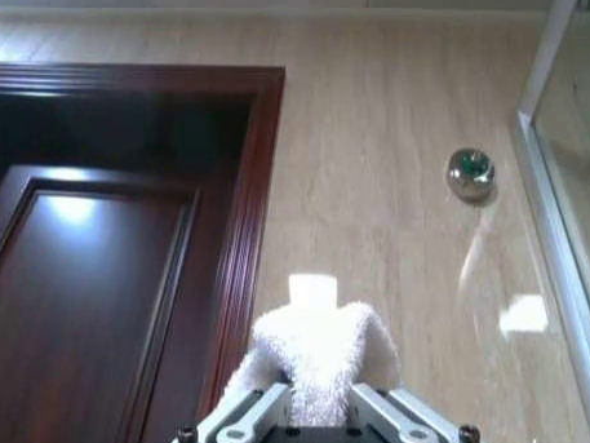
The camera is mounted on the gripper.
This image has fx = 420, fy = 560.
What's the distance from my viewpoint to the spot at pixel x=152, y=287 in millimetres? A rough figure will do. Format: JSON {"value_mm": 881}
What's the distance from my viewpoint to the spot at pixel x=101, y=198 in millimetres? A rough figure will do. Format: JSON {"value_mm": 1034}
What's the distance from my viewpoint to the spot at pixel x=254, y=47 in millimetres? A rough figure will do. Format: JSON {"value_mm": 1149}
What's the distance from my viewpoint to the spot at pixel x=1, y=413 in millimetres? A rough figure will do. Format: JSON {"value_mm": 756}
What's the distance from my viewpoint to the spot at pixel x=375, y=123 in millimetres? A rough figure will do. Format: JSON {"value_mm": 975}
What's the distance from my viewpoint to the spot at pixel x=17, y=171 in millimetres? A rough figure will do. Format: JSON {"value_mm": 1096}
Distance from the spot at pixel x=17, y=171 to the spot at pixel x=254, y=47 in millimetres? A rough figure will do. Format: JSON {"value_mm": 673}
